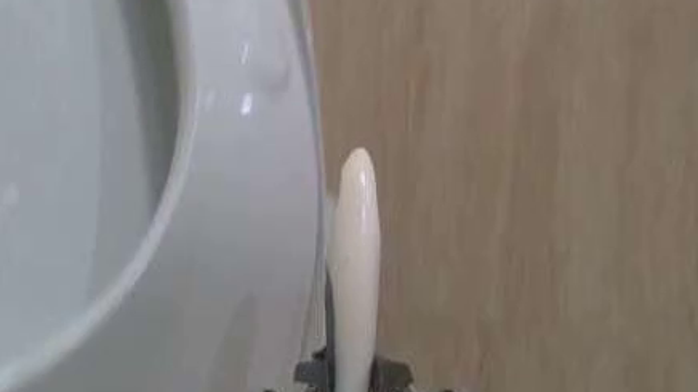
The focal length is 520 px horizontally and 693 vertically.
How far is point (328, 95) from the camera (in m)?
0.694
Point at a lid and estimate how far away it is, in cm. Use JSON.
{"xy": [5, 144], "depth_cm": 24.1}
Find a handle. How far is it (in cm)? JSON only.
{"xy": [354, 271], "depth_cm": 20.7}
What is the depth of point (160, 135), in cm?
26.0
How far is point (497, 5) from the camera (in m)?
0.548
